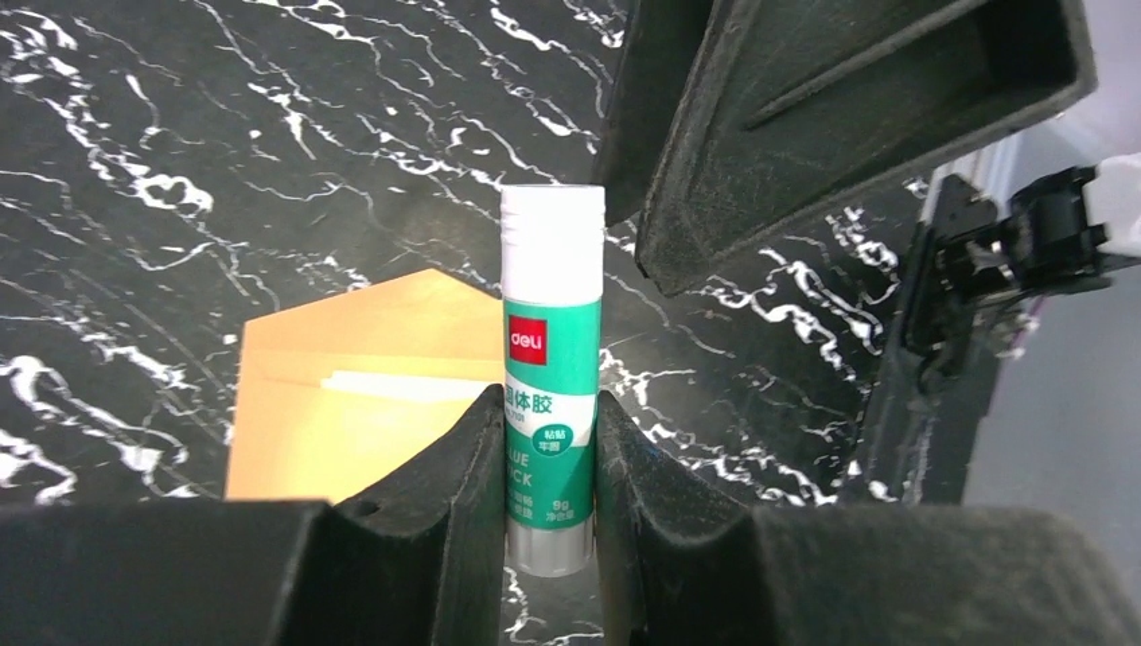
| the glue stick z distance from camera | 0.101 metres |
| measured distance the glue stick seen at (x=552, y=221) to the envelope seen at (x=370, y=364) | 0.294 metres |
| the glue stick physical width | 0.018 metres |
